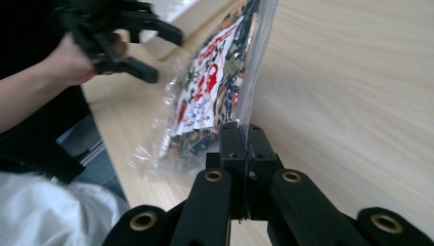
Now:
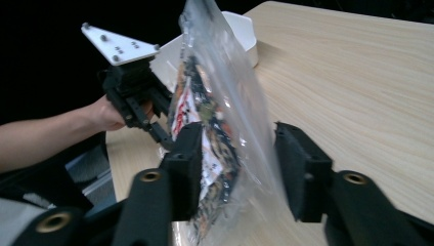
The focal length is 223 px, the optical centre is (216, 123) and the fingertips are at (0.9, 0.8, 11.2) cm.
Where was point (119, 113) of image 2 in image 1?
[87, 57]
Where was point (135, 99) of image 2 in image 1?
[105, 36]
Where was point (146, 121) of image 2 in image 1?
[117, 59]
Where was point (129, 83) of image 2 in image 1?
[95, 13]
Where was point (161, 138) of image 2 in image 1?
[142, 71]
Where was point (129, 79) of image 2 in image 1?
[94, 8]
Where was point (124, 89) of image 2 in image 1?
[93, 23]
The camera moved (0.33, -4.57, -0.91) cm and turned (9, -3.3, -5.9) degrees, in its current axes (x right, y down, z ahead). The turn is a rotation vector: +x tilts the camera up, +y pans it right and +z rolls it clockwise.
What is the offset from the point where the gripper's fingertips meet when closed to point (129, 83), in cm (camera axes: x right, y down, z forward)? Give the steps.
Match in image 1: (95, 13)
Lens distortion: small
Without the rotation = (95, 13) rotated by (-9, 3.3, 5.9) degrees = (127, 46)
Parallax in y = 46 - 83 = -37 px
Pixels from centre = 46 - 123 = -77 px
Depth = (focal length · move down - pixels from centre · move ahead) / parallax = (223 · (-4.57) - (-77) · (-0.91)) / (-37) = (-1019.11 - 70.07) / (-37) = -1089.18 / (-37) = 29.4 cm
Right of the camera = (x - centre x) · depth / focal length = (129 - 216) · 29.4 / 223 = -11.5 cm
Down from the camera = (y - centre y) · depth / focal length = (83 - 123) · 29.4 / 223 = -5.3 cm
Offset = (right, down, depth) - fingertips = (-11.5, -5.3, 29.4) - (0.9, 0.8, 11.2) = (-12.4, -6.1, 18.2) cm
Between the fingers? no
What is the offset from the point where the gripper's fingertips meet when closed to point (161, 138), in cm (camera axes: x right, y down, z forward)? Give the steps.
Match in image 1: (142, 71)
Lens distortion: small
Without the rotation = (142, 71) rotated by (-9, 3.3, 5.9) degrees = (161, 101)
Parallax in y = 101 - 138 = -37 px
Pixels from centre = 101 - 123 = -22 px
Depth = (focal length · move down - pixels from centre · move ahead) / parallax = (223 · (-4.57) - (-22) · (-0.91)) / (-37) = (-1019.11 - 20.02) / (-37) = -1039.13 / (-37) = 28.1 cm
Right of the camera = (x - centre x) · depth / focal length = (161 - 216) · 28.1 / 223 = -6.9 cm
Down from the camera = (y - centre y) · depth / focal length = (138 - 123) · 28.1 / 223 = 1.9 cm
Offset = (right, down, depth) - fingertips = (-6.9, 1.9, 28.1) - (0.9, 0.8, 11.2) = (-7.8, 1.1, 16.9) cm
Between the fingers? no
